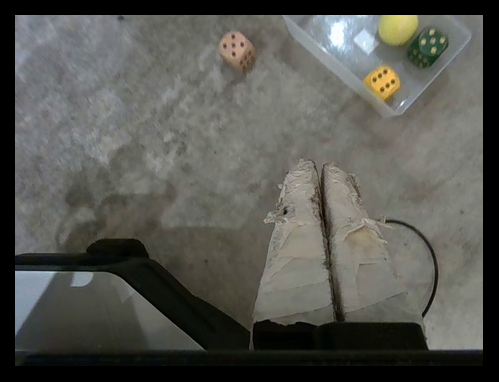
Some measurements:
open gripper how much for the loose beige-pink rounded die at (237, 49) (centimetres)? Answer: 6.7
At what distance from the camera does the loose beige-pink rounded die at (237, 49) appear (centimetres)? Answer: 54.4
